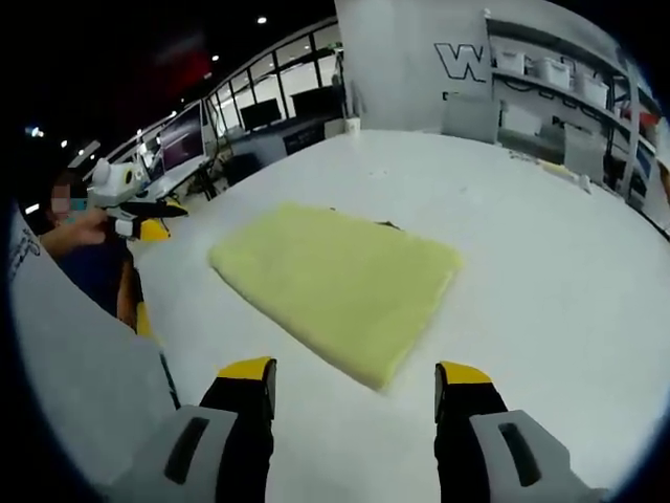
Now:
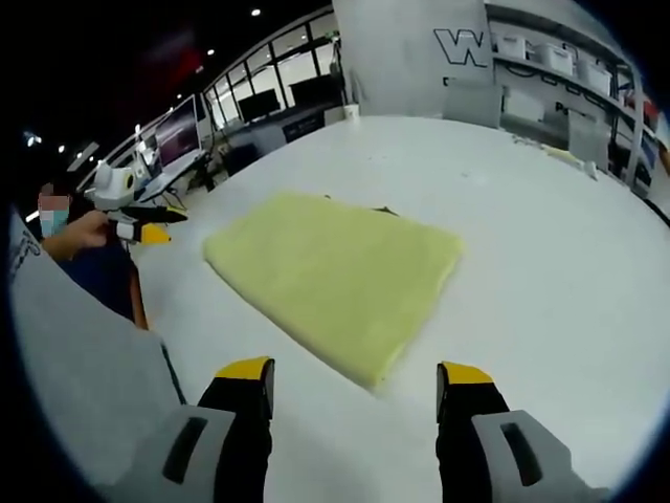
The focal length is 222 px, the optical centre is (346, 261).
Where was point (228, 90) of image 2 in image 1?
[230, 98]
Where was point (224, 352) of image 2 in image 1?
[230, 356]
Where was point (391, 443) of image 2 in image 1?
[394, 442]
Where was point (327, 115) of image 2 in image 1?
[327, 127]
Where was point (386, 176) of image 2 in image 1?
[387, 191]
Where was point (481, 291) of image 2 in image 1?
[477, 300]
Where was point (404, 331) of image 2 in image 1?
[406, 337]
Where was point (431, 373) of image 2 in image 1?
[430, 375]
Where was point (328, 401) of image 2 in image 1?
[334, 403]
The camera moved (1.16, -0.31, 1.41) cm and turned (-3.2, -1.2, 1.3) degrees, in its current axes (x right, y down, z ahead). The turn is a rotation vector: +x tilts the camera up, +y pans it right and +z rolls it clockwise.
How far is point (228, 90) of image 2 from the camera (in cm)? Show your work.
In image 1: (230, 98)
Lens distortion: too large to triangulate
Estimated depth ≈ 361.1 cm
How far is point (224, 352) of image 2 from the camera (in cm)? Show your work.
In image 1: (230, 356)
Lens distortion: too large to triangulate
Estimated depth ≈ 21.8 cm
